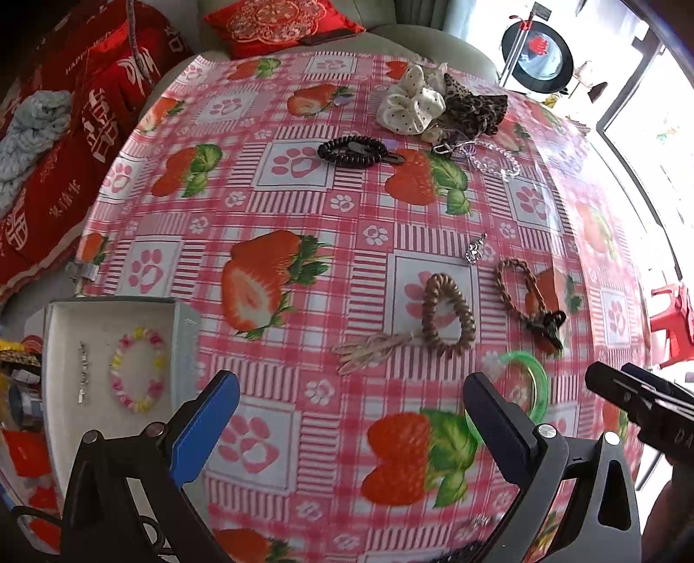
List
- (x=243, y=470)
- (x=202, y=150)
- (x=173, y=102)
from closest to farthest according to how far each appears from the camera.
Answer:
(x=243, y=470)
(x=202, y=150)
(x=173, y=102)

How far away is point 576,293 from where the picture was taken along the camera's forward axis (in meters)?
0.203

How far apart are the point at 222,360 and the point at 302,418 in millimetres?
72

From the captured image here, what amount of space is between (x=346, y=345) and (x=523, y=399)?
0.505ft

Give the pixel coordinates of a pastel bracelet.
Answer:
(139,368)

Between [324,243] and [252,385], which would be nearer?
[252,385]

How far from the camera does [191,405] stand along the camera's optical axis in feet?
0.249

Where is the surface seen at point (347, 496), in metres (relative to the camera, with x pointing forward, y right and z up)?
(0.152, -0.002, -0.143)

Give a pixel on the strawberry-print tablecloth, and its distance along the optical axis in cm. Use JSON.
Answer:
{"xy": [304, 208], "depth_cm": 21.4}

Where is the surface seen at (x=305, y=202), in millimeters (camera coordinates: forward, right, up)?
(216, -38, 80)

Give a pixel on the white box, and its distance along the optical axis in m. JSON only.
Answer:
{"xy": [182, 347], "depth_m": 0.155}

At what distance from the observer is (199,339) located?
0.593 feet

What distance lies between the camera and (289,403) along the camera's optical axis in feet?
0.559

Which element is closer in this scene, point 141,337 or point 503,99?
point 141,337

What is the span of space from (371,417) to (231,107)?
38.9cm

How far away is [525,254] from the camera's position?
0.698ft

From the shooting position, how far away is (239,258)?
0.201 meters

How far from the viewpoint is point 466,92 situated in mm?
232

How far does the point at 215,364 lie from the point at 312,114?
10.95 inches

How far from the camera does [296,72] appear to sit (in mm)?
293
